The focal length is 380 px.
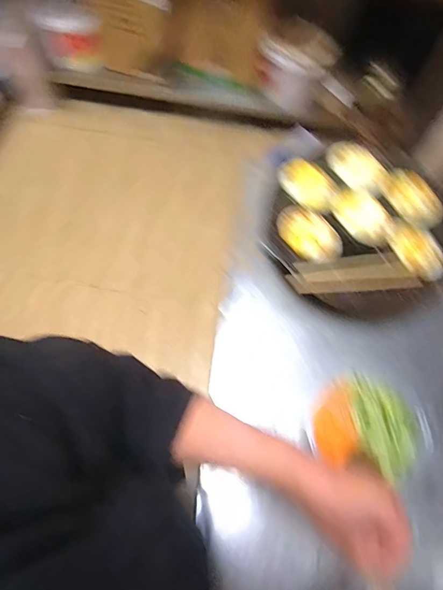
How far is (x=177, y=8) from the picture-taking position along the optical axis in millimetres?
1524

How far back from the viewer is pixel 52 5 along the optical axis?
1.499m

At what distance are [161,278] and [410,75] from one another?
1.304 m

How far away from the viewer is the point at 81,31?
62.45 inches

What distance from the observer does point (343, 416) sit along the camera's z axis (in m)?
0.531

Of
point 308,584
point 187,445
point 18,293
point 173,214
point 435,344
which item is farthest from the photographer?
point 173,214

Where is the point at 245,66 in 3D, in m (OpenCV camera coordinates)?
(0.105, -0.999, 1.675)

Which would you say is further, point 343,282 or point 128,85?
point 128,85

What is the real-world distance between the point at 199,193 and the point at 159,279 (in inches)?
17.72

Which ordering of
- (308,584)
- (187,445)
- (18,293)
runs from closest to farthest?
(187,445) → (308,584) → (18,293)

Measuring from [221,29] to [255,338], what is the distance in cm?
148.6

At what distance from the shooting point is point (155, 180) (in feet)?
5.627

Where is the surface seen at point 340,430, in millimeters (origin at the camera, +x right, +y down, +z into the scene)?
(162, 185, 524)

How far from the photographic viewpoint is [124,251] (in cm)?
159.7

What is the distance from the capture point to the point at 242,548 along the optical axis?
51.5 centimetres

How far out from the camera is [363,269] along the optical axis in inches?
22.91

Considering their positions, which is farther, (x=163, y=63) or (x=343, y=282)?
(x=163, y=63)

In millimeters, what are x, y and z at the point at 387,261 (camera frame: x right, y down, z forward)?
(253, -51, 583)

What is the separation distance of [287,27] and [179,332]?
4.345 feet

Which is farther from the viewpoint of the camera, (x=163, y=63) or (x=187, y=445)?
(x=163, y=63)

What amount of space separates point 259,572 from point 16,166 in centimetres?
169.0

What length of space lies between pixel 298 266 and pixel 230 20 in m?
1.463

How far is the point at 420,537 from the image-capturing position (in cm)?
57.0
